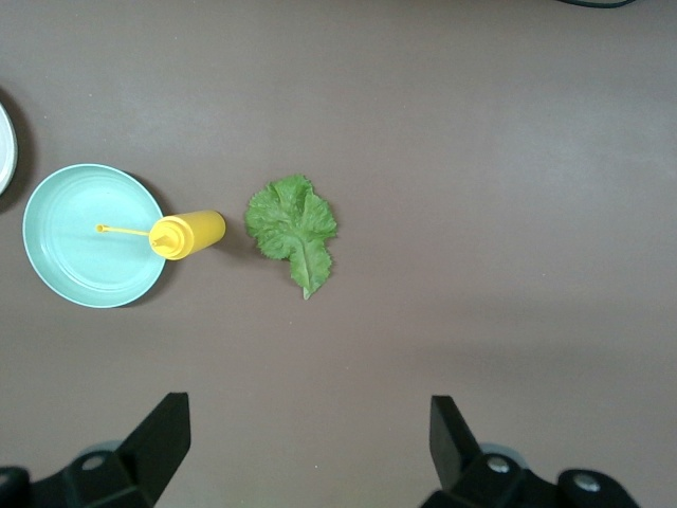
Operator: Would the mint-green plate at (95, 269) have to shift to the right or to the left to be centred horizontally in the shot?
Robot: Right.
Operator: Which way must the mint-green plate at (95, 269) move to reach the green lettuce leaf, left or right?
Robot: Right.
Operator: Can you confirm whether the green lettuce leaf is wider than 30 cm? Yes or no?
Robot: No.
